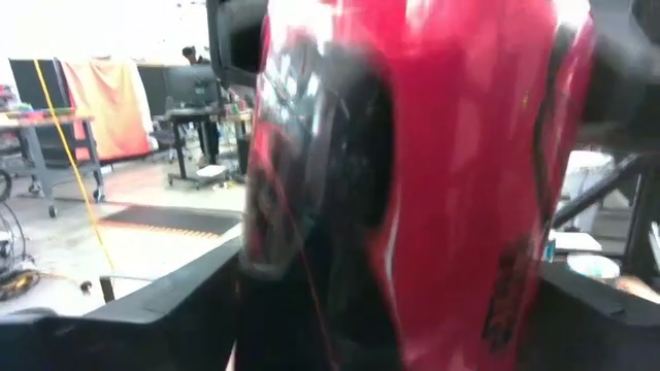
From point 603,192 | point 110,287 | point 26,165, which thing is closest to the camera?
point 110,287

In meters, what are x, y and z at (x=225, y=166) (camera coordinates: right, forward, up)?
(-1.548, 4.801, 0.321)

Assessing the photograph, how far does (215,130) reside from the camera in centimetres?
467.0

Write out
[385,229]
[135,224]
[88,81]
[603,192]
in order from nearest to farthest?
[385,229] < [603,192] < [135,224] < [88,81]

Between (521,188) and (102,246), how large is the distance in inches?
133.65

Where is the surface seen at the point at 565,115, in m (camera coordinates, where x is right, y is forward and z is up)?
(0.044, 0.063, 0.014)

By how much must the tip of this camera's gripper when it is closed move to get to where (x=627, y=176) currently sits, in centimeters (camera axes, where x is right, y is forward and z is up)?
(50.5, 46.8, 4.0)

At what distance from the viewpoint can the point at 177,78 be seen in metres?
3.988

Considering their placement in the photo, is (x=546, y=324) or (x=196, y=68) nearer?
(x=546, y=324)

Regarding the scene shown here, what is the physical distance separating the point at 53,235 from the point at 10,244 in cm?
29.3

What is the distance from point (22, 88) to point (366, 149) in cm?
506.8

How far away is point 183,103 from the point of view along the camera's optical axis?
4.100 meters

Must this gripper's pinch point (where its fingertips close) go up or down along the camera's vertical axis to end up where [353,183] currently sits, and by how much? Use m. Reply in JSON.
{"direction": "up", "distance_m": 0.020}

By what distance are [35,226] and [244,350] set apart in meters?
4.270

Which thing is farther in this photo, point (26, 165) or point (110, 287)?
point (26, 165)

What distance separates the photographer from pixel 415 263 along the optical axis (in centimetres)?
6.6

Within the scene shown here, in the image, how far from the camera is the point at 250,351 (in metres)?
0.081

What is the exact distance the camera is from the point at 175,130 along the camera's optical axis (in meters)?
4.264

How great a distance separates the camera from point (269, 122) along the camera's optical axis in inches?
2.82

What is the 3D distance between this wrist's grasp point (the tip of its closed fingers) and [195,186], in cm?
466.4

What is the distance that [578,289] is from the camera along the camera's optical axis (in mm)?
68

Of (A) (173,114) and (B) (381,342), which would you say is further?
(A) (173,114)

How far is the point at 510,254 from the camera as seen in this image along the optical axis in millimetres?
67

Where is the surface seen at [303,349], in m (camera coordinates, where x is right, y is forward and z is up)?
(-0.007, 0.074, -0.036)

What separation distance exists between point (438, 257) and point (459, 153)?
0.020 meters

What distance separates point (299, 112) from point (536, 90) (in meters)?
0.045

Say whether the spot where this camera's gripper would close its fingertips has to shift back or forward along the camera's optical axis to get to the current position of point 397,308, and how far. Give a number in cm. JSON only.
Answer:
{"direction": "back", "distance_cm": 4.2}
